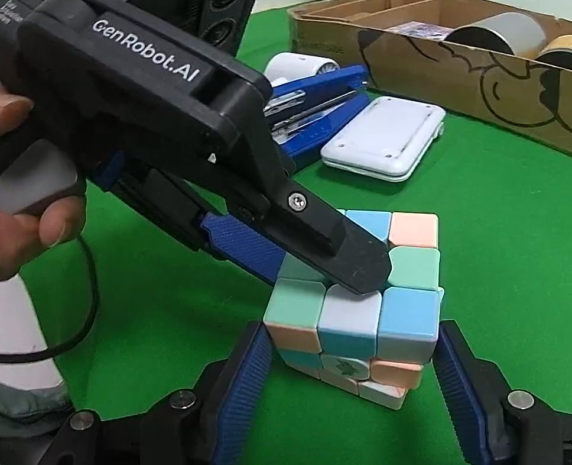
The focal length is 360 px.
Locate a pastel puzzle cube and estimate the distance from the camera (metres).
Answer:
(350, 325), 0.114 metres

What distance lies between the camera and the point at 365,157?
23.9cm

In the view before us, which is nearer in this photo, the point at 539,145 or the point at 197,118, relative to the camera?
the point at 197,118

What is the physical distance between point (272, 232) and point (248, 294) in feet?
0.291

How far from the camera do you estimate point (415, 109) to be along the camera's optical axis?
0.274 m

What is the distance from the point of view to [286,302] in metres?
0.127

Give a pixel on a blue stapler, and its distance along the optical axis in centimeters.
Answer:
[315, 112], 28.2 centimeters

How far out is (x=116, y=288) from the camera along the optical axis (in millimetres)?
214

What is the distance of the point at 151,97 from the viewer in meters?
0.079

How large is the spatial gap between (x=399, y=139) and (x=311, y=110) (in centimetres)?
7.6

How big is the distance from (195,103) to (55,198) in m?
0.076

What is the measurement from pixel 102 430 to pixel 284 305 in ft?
0.247

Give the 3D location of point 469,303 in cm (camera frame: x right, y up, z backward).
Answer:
(9.3, -3.8, -16.6)

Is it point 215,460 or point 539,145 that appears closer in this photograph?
point 215,460

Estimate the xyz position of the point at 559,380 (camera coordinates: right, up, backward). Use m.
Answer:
(0.124, -0.072, -0.123)

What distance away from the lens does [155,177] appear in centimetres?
16.3

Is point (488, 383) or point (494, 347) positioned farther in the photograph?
point (494, 347)

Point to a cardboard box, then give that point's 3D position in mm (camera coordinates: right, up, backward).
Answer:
(527, 106), at (201, 109, -244)

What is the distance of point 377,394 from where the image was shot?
5.32 inches

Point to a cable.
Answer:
(25, 357)

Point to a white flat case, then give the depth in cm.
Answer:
(380, 138), 25.0 cm

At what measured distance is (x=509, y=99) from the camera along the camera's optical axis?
25.3cm
